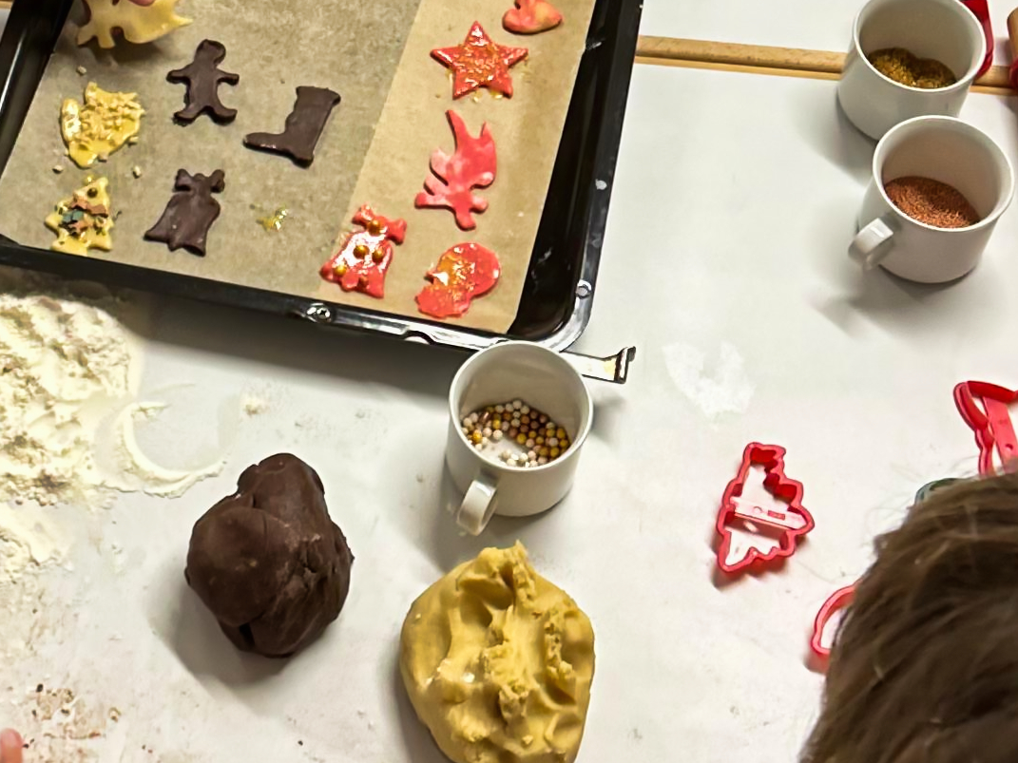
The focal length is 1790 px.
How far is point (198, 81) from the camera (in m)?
1.295
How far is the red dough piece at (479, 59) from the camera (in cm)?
130.6
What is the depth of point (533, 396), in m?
1.100
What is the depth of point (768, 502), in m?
1.115
